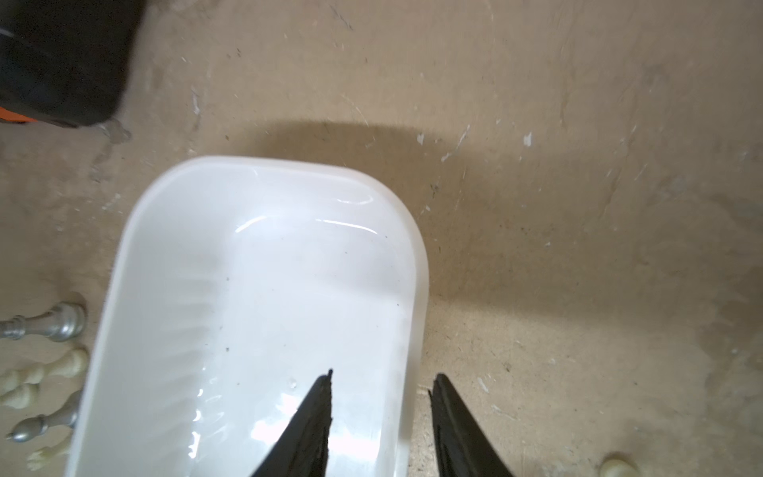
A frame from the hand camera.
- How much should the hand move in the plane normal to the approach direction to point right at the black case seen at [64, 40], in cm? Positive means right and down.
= [-23.4, -12.1]
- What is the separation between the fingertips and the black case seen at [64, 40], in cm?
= 31.5
